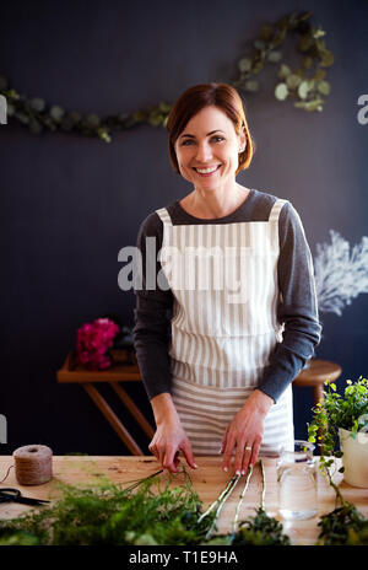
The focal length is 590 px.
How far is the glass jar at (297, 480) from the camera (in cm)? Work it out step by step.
Opposite edges: (296, 441), (298, 520)
Real size ≈ 15.3 cm
Apparent size = √((298 − 296)² + (520 − 441)²) = 79 px
Depth = focal length × real size / apparent size = 590 × 15.3 / 79 = 114.3 cm
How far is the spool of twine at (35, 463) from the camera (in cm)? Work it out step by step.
Opposite edges: (32, 444), (32, 486)
Real size ≈ 9.3 cm
Apparent size = 486 − 444 = 42 px
Depth = focal length × real size / apparent size = 590 × 9.3 / 42 = 130.6 cm
